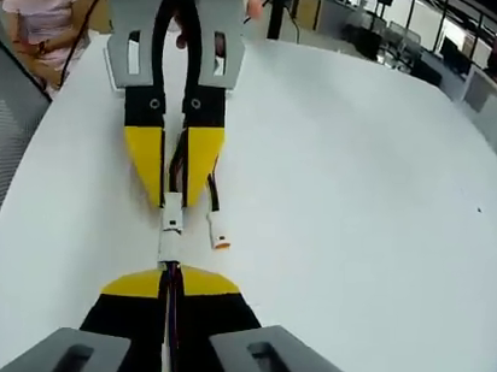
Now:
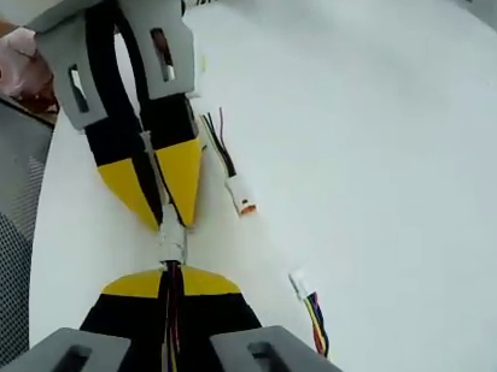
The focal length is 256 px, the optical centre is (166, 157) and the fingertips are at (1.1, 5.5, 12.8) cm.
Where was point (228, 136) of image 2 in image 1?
[221, 171]
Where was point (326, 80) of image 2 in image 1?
[322, 146]
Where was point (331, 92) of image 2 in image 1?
[323, 159]
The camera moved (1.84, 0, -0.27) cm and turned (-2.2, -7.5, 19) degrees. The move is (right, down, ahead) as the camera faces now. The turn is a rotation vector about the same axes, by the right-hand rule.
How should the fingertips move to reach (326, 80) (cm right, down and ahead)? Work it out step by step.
In image 1: (322, 146)
Lens distortion: too large to triangulate
Depth ≈ 19.9 cm
Right of the camera ≈ 15.1 cm
Down from the camera ≈ -7.4 cm
Offset = (right, down, depth) - fingertips = (15.1, -7.4, 19.9) - (1.1, 5.5, 12.8) = (14.0, -12.9, 7.1) cm
Between the fingers? no
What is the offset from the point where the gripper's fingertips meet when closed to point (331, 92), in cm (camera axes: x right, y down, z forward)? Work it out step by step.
In image 1: (323, 159)
Lens distortion: too large to triangulate
Depth ≈ 18.8 cm
Right of the camera ≈ 14.6 cm
Down from the camera ≈ -5.9 cm
Offset = (right, down, depth) - fingertips = (14.6, -5.9, 18.8) - (1.1, 5.5, 12.8) = (13.5, -11.4, 6.0) cm
Between the fingers? no
